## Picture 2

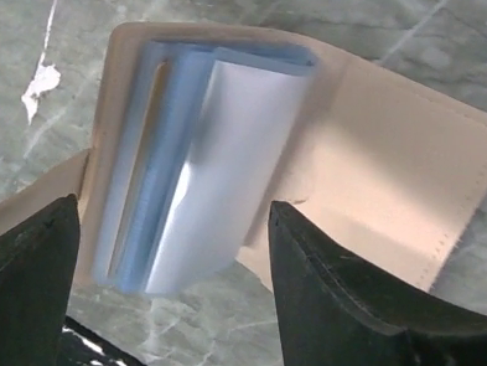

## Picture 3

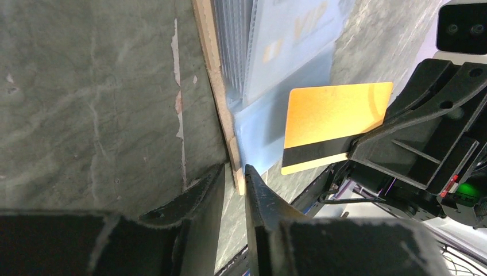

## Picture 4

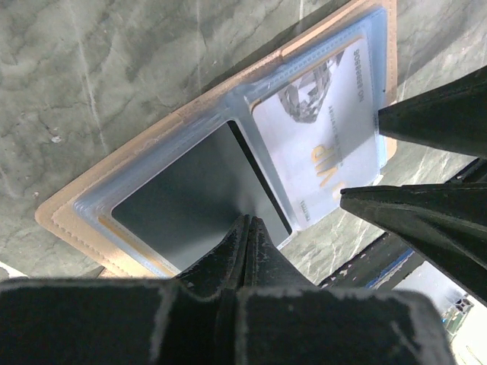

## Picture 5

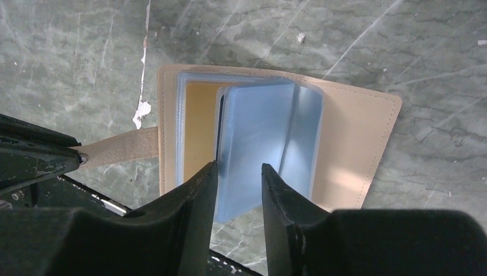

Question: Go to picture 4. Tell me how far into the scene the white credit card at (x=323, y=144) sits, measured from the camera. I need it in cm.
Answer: around 14.8 centimeters

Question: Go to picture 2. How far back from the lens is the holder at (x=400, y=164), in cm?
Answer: around 20.9 centimeters

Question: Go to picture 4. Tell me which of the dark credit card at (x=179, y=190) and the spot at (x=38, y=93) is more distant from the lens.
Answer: the dark credit card at (x=179, y=190)

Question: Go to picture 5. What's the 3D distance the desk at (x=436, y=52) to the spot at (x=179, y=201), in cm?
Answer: around 16.2 centimeters

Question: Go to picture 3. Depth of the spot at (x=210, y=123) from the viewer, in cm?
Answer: around 12.6 centimeters

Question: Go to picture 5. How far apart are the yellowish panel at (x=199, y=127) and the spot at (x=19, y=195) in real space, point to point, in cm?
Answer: around 31.5 centimeters

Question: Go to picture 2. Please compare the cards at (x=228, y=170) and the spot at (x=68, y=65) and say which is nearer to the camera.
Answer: the cards at (x=228, y=170)

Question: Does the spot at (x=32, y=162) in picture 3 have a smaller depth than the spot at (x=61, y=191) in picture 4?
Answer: yes

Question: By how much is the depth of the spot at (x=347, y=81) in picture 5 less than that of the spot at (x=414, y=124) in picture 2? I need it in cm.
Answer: 3.9 centimeters

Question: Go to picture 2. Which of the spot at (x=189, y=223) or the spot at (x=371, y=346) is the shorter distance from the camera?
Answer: the spot at (x=371, y=346)

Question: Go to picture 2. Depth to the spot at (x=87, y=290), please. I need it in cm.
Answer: around 28.6 centimeters

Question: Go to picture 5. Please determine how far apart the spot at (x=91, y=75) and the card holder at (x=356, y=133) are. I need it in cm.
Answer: around 23.2 centimeters

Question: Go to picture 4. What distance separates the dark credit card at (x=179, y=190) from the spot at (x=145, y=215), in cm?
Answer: around 1.5 centimeters

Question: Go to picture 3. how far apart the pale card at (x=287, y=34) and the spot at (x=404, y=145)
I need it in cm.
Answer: around 13.9 centimeters

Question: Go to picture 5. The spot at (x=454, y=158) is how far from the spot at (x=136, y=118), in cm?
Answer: around 24.9 centimeters

